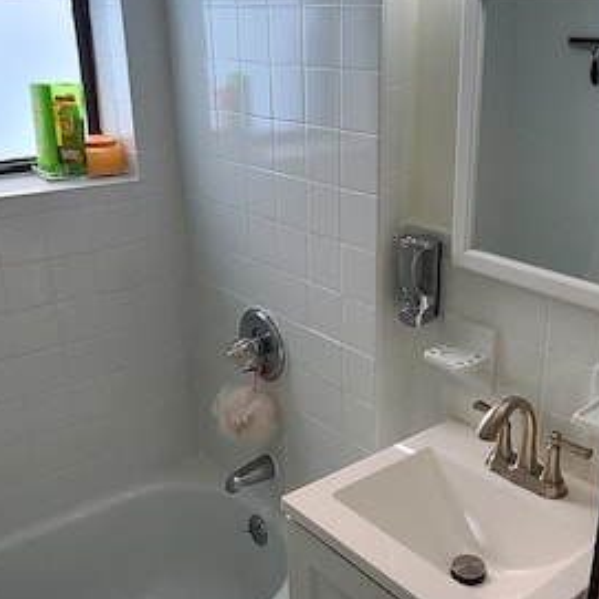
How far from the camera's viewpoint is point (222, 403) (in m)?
1.97

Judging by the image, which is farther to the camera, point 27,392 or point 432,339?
point 27,392

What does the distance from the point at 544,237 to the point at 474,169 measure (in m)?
0.18

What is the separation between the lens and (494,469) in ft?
4.32

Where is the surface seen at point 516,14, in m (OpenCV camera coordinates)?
(0.35, -0.46, 1.20)

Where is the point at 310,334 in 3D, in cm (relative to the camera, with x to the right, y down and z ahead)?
(3, 8, 175)

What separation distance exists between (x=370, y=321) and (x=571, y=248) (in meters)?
0.47

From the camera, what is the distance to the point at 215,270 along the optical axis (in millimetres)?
2045

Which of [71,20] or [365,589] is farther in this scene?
[71,20]

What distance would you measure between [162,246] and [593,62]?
1.29m

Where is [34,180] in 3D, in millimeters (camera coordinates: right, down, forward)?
(-655, -299, 2002)

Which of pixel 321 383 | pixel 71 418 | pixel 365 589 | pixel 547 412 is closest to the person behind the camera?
pixel 365 589

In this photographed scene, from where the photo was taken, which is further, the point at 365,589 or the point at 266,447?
the point at 266,447

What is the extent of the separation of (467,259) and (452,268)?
0.09 meters

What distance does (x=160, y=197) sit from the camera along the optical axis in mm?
2064

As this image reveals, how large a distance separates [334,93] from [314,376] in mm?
647

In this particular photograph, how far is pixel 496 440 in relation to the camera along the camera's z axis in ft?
4.18

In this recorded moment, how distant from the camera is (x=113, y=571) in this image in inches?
85.8

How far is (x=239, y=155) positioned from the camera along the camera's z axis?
1810 mm

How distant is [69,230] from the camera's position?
1950 millimetres

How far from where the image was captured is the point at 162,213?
208 centimetres

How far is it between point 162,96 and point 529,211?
1.10 m

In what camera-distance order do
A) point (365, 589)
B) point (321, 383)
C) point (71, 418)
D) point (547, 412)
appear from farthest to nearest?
1. point (71, 418)
2. point (321, 383)
3. point (547, 412)
4. point (365, 589)
